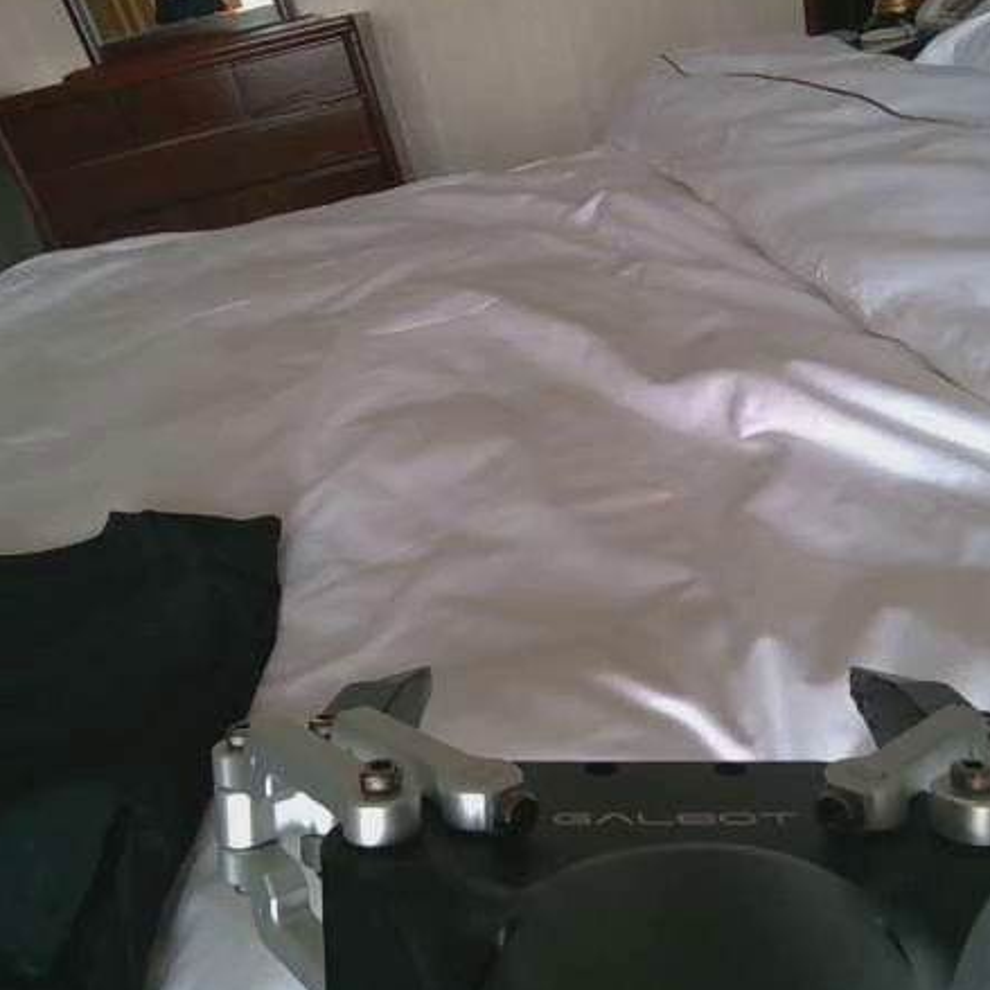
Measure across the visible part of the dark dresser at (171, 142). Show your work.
True span ~ 113.2 cm
Opposite edges: (20, 179), (375, 94)
Span in the image = sqrt((375 - 20)**2 + (179 - 94)**2) = 365 px
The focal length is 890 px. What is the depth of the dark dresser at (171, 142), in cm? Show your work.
Depth = focal length * true span / span in the image = 890 * 113.2 / 365 = 276.0 cm
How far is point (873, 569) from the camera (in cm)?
42.9
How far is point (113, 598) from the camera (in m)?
0.525
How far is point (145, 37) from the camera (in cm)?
294.5
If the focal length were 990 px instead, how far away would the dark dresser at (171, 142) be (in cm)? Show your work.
Depth = focal length * true span / span in the image = 990 * 113.2 / 365 = 307.0 cm
